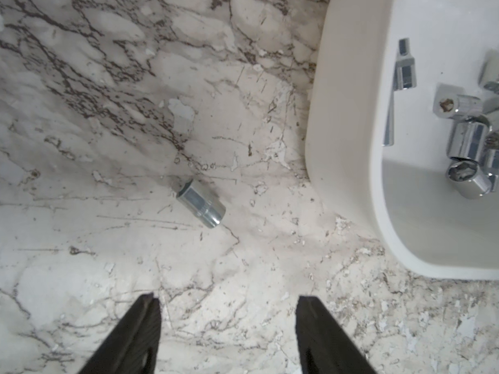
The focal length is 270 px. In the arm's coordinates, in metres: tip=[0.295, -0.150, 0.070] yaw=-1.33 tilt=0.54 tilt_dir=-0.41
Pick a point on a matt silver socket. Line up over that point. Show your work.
Matt silver socket: pixel (200, 200)
Where the gripper would land: (189, 245)
Offset right in the image ≈ 0.003 m
Offset up in the image ≈ 0.025 m
Image right, in the arm's axes = (cos(yaw), sin(yaw)) = (cos(-1.33), sin(-1.33)) = (0.238, -0.971)
Image up, in the arm's axes = (-sin(yaw), cos(yaw)) = (0.971, 0.238)
Move = offset right × image right + offset up × image up = 0.003 × (0.238, -0.971) + 0.025 × (0.971, 0.238) = (0.025, 0.003) m
Target = tip + move = (0.295, -0.150) + (0.025, 0.003) = (0.320, -0.147) m
Distance to move = √(0.025² + 0.003²) = 0.025 m
Lined up before the move (within 0.02 m)? 0.025 ≥ 0.02, so no
